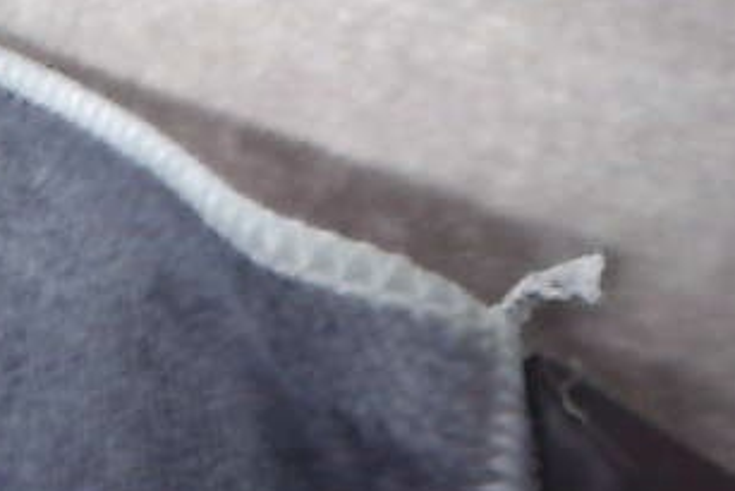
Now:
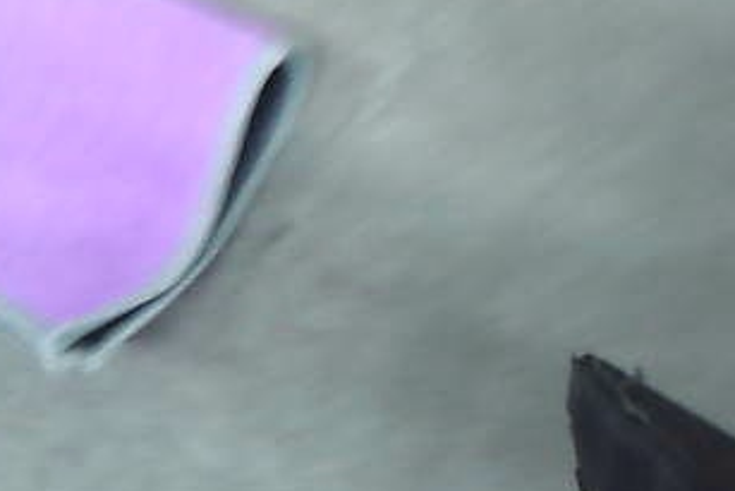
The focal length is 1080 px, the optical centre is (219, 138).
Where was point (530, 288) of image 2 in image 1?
out of view
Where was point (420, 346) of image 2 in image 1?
out of view
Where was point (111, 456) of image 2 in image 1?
out of view
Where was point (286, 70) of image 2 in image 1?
out of view
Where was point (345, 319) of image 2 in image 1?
out of view
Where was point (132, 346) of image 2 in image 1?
out of view
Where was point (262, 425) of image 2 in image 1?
out of view
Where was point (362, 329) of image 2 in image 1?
out of view
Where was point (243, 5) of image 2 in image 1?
out of view
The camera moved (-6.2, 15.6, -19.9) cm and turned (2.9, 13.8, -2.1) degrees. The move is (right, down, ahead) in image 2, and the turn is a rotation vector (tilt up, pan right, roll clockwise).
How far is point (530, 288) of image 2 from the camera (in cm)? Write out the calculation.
Match in image 1: out of view, so can't triangulate
Depth by eye ≈ 26.2 cm
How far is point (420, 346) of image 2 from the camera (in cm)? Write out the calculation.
Match in image 1: out of view, so can't triangulate
Depth by eye ≈ 26.4 cm
